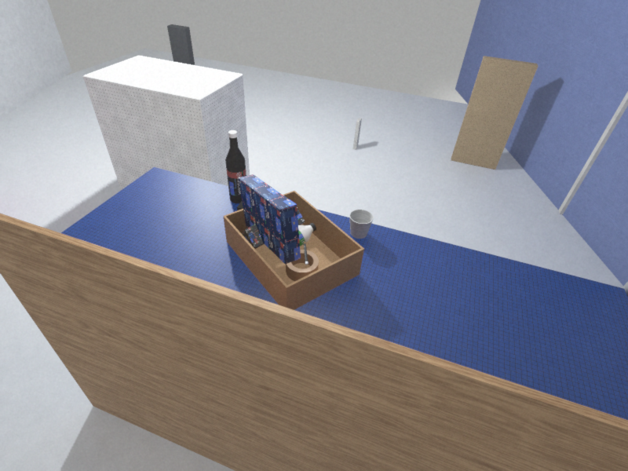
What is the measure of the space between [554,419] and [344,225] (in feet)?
3.079

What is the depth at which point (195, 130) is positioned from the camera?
7.630 ft

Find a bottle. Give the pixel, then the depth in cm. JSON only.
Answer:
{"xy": [235, 168], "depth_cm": 146.3}

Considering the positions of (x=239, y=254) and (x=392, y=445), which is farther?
(x=239, y=254)

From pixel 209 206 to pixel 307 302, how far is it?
0.635 metres

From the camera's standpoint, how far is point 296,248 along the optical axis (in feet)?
3.728

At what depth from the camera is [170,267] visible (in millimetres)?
1277

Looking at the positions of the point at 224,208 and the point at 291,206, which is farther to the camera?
the point at 224,208

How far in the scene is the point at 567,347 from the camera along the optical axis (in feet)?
3.646

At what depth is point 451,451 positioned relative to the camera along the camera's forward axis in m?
0.907

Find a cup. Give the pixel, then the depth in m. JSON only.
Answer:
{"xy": [360, 228], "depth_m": 1.397}

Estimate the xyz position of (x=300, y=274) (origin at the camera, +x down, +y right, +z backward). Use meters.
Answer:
(0.126, -0.045, -1.224)

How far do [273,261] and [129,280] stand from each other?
489mm

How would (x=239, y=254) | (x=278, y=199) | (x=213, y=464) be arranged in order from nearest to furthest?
1. (x=278, y=199)
2. (x=239, y=254)
3. (x=213, y=464)

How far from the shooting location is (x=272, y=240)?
1.165m

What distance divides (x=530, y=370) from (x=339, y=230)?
0.689m

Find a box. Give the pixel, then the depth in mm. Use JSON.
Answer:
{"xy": [271, 217], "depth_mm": 1116}

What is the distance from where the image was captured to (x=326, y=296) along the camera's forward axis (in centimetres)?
121.4

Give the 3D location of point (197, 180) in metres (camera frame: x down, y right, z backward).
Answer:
(-0.249, -0.523, -1.693)

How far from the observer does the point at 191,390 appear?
125.4cm
